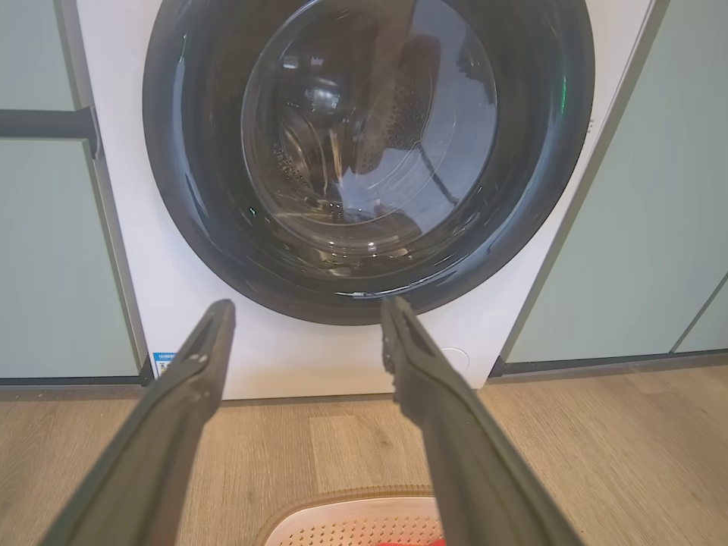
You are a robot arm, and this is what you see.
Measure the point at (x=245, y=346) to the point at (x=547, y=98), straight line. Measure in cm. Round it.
52
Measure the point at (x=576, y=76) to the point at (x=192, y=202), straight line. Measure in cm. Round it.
44
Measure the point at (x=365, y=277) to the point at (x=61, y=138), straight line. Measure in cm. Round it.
40
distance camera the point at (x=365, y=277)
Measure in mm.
520
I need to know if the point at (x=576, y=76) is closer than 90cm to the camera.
yes
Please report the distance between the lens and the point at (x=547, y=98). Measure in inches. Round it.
17
